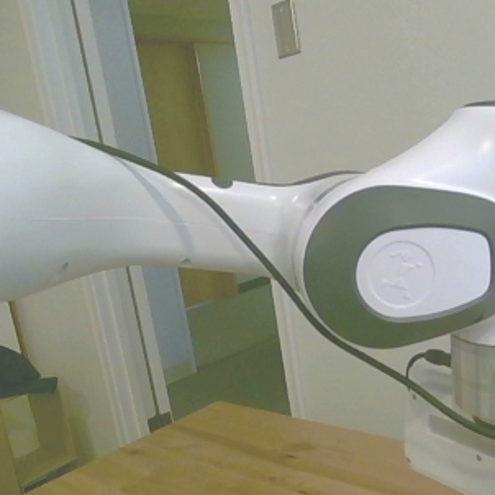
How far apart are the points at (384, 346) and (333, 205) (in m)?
0.079
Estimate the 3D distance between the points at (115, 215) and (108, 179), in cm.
2.1
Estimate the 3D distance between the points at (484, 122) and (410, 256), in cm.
8.4
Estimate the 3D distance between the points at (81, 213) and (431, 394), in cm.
25.5
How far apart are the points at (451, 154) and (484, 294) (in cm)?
7.5
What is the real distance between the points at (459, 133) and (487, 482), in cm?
22.3
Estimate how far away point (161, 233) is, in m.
0.411
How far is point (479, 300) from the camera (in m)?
0.326
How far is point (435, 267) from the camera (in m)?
0.319
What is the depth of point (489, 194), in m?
0.331
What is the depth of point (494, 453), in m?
0.411
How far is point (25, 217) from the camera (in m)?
0.311
